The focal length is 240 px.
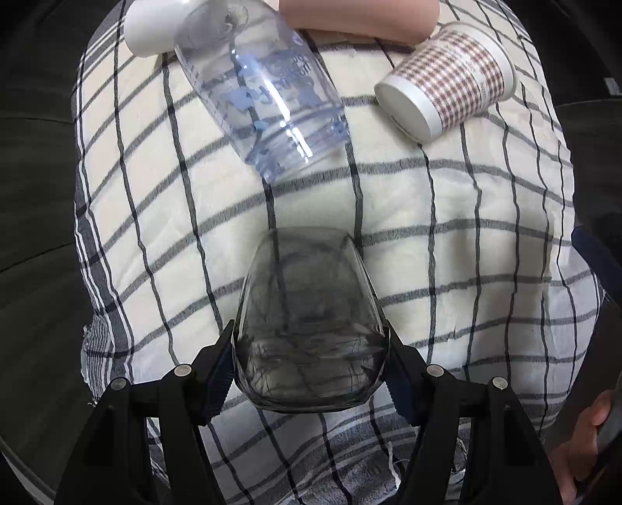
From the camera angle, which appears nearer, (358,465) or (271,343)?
(271,343)

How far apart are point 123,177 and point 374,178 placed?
0.206 metres

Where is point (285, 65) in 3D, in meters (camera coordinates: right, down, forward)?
(-0.011, -0.095, 0.085)

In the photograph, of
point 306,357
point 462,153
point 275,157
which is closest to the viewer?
point 306,357

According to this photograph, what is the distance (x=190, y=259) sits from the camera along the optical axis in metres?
0.170

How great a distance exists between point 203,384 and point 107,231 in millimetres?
191

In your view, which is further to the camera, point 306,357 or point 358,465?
point 358,465

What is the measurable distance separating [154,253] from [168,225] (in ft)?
0.094

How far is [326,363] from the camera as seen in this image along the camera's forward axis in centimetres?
8.0

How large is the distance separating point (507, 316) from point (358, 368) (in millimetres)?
230

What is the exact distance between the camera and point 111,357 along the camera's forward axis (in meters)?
0.179

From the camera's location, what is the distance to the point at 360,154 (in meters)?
0.152

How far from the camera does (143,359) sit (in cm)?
18.9

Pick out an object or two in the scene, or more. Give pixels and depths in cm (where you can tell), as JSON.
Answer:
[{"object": "checked cloth", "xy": [447, 233], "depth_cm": 16.6}, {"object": "smoky clear glass cup", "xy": [309, 330]}, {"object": "houndstooth paper cup", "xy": [451, 86], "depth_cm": 8.9}]

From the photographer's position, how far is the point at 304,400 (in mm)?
78

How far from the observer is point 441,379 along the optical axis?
0.216 feet

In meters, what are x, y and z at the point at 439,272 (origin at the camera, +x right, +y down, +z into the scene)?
(0.108, 0.008, 0.175)

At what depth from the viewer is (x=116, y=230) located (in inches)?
6.40
